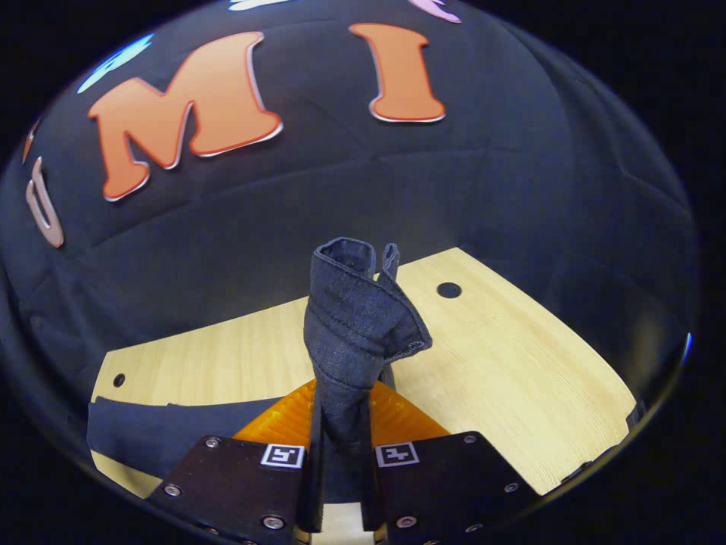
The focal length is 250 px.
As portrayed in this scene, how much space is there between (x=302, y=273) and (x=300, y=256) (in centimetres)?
4.8

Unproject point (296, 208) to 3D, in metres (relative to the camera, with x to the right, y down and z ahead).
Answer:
(-0.116, -0.129, 0.405)

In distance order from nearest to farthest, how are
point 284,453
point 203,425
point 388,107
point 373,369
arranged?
point 284,453 → point 373,369 → point 203,425 → point 388,107

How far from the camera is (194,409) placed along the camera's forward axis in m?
0.275

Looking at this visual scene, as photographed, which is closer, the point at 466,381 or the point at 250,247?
the point at 466,381

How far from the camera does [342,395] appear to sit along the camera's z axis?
0.099 m

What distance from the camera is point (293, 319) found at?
0.486 m

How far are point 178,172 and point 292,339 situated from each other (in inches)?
15.98

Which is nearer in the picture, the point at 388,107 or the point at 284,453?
the point at 284,453

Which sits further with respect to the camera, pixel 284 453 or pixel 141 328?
pixel 141 328

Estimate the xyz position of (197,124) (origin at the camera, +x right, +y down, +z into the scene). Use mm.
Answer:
(-244, -266, 241)

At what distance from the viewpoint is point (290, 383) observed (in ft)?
1.137

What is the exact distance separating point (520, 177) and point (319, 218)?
54.8 cm

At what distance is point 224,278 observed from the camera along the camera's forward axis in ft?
1.448

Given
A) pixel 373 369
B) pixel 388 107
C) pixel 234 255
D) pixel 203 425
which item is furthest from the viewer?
pixel 234 255

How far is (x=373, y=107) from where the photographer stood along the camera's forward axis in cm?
32.3

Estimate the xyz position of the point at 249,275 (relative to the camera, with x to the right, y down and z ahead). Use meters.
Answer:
(-0.230, 0.005, 0.458)

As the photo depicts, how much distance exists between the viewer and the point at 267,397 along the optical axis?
323mm

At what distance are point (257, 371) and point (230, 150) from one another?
43.1 centimetres

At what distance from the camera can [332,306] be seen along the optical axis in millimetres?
98

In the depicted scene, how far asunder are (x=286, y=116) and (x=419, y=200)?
32.0cm

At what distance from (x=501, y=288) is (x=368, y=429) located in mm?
512

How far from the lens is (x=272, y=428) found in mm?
77
